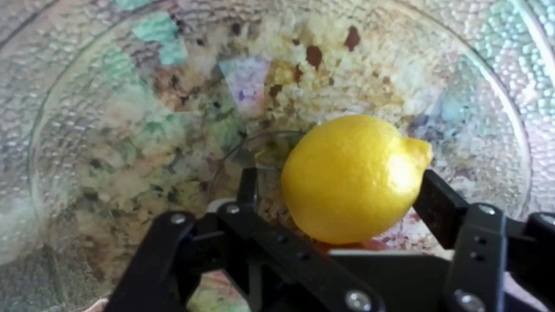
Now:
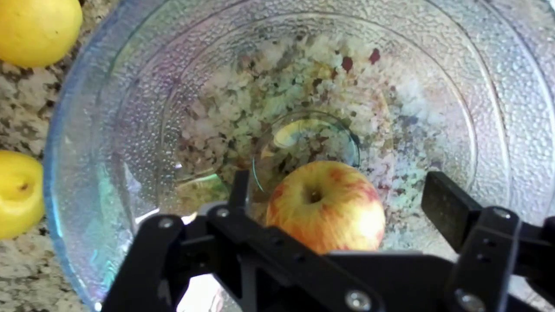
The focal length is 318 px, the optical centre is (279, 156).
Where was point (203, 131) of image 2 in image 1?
[126, 187]
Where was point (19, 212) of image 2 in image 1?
out of view
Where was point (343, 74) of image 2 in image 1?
[311, 72]
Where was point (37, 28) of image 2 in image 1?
out of view
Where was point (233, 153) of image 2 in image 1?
[178, 208]
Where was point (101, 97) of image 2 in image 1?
out of view
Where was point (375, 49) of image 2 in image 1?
[352, 28]
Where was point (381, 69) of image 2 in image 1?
[365, 56]
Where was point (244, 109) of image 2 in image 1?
[178, 147]
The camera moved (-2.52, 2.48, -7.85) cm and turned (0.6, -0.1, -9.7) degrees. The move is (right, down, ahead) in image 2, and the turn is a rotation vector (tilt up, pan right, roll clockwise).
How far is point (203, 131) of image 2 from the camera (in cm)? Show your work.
Match in image 1: (126, 187)
Lens distortion: small
Corrected for the turn = (126, 187) rotated by (-0.6, 0.1, 9.7) degrees = (123, 164)
Shift in x = 123 - 203 = -80 px
Pixels from centre = 123 - 279 = -156 px
Depth = (focal length * move right - pixels from centre * move ahead) / shift = (318 * (-2.52) - (-156) * (-7.85)) / (-80) = (-801.36 - 1224.6) / (-80) = -2025.96 / (-80) = 25.3 cm
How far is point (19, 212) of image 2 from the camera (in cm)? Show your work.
Match in image 1: out of view, so can't triangulate
Depth by eye: about 22.2 cm
